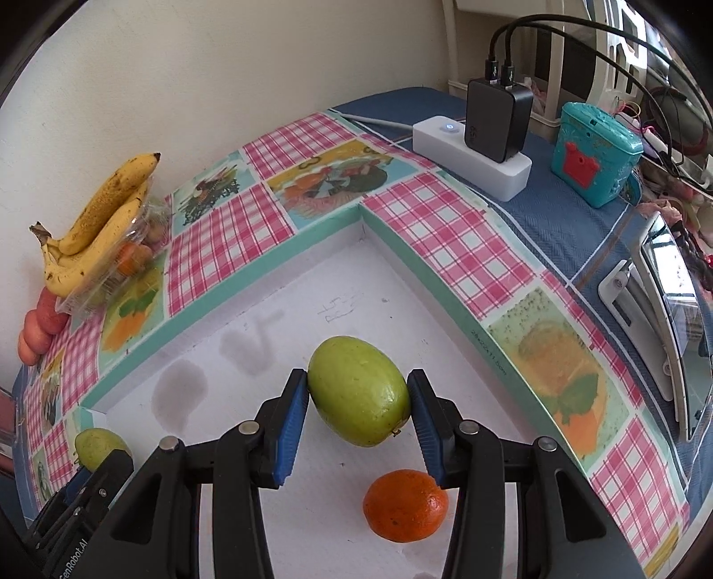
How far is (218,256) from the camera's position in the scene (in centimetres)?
20.2

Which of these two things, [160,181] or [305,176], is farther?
[160,181]

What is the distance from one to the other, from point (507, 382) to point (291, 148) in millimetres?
318

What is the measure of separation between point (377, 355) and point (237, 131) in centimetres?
37.1

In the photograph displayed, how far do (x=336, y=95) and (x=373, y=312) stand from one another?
14.43 inches

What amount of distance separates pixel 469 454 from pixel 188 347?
0.182m

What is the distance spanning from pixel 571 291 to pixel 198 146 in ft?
1.461

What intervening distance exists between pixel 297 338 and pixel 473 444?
0.381ft

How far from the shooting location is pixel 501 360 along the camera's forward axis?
108 mm

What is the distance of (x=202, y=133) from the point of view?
0.907 feet

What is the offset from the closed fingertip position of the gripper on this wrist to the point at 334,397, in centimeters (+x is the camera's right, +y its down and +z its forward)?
(-0.9, -0.2, -3.0)

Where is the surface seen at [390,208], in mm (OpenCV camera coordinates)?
(26, -71, 190)

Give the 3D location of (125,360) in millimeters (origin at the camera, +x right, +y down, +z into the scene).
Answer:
(-167, 39, 144)

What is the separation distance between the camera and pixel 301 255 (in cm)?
16.7

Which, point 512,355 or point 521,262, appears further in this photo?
point 521,262

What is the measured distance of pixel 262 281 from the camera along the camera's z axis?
0.165m

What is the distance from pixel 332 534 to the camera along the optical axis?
0.103m

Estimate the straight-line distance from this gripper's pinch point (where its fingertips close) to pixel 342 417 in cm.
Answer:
3.3

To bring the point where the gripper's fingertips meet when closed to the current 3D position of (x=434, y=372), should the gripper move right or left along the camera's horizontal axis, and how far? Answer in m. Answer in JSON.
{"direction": "right", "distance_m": 0.040}

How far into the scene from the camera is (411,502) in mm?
84

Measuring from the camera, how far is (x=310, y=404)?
0.138 metres

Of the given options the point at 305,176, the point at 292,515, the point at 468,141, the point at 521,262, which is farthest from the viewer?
the point at 305,176

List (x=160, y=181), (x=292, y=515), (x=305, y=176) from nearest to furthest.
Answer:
(x=292, y=515), (x=305, y=176), (x=160, y=181)

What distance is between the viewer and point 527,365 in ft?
0.425

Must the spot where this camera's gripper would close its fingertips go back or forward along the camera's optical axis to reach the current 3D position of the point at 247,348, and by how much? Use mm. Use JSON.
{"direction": "forward", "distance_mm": 30}

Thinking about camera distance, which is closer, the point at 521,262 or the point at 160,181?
the point at 521,262

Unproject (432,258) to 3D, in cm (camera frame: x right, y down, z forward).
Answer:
(4.9, -3.0, 16.9)
